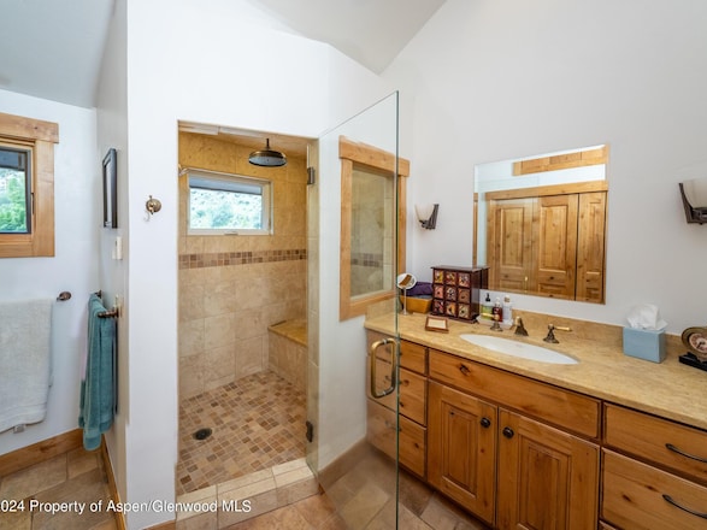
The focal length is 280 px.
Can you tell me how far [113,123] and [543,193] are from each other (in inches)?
91.2

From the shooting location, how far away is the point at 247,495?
1493 millimetres

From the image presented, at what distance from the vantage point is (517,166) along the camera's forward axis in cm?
170

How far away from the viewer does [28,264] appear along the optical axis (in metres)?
1.81

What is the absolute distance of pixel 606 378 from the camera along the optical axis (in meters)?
1.06

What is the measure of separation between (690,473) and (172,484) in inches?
78.9

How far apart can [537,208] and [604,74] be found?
71cm

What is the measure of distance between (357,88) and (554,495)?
237 cm

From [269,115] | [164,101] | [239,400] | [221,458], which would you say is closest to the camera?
[164,101]

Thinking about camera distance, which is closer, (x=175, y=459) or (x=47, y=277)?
(x=175, y=459)

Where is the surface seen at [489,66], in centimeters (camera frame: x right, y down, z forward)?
(89, -129, 179)

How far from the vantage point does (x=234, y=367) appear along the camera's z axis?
9.03 feet

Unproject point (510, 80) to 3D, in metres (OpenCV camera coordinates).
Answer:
(0.98, -1.15, 1.71)

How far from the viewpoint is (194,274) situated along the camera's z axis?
99.1 inches

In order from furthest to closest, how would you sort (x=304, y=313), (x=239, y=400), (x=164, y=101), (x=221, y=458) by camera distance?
1. (x=304, y=313)
2. (x=239, y=400)
3. (x=221, y=458)
4. (x=164, y=101)

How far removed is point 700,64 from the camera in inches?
45.3

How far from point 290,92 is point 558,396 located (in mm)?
1917

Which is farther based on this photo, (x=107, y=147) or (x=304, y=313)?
(x=304, y=313)

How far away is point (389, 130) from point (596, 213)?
1.18 m

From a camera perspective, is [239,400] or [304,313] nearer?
[239,400]

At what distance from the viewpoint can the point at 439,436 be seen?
1.50 meters

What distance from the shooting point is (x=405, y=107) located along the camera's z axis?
7.28 ft

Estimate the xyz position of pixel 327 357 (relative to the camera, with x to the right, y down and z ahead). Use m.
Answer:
(-0.15, 0.54, 1.67)
